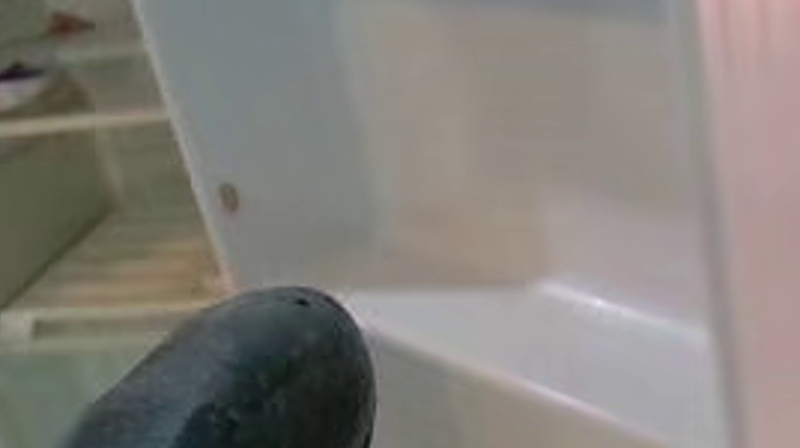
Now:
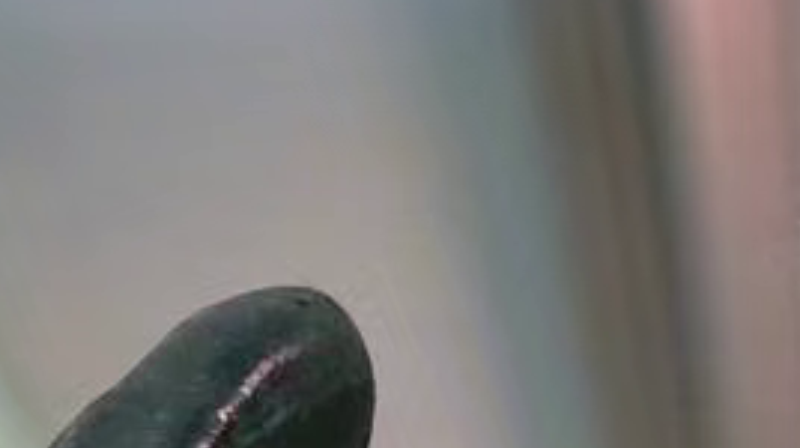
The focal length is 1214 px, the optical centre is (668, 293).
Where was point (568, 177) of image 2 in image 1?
out of view
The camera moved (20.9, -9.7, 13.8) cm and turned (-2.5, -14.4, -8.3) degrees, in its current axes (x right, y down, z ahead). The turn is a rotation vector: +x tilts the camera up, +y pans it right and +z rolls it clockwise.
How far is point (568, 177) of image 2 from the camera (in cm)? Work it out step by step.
In image 1: out of view, so can't triangulate
Estimated depth ≈ 17.4 cm
